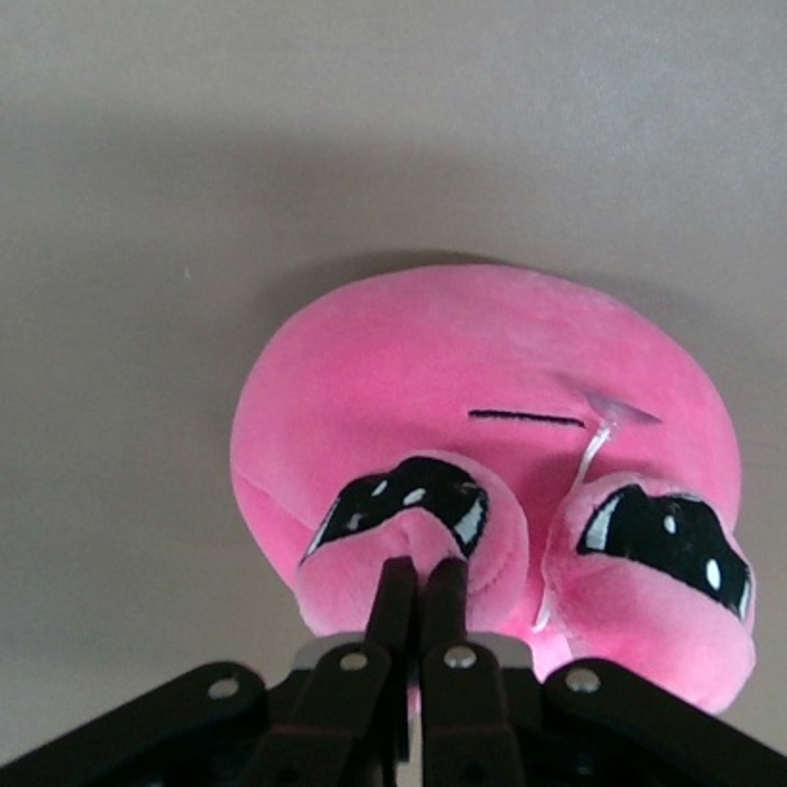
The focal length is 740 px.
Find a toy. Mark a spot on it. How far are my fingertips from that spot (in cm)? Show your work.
Where the fingertips would meet: pixel (424, 600), depth ≈ 16.4 cm
Toy: pixel (496, 418), depth ≈ 21.5 cm
Forward = object depth - fingertip depth = 21.5 - 16.4 = 5.1 cm
Right of the fingertips ≈ 1.8 cm
Down from the fingertips ≈ -3.4 cm
Straight-line distance = sqrt(forward^2 + right^2 + down^2) = sqrt(5.1^2 + 1.8^2 + (-3.4)^2) = 6.4 cm
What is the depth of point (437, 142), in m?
0.316
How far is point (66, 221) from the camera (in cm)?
32.5
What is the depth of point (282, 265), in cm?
33.0
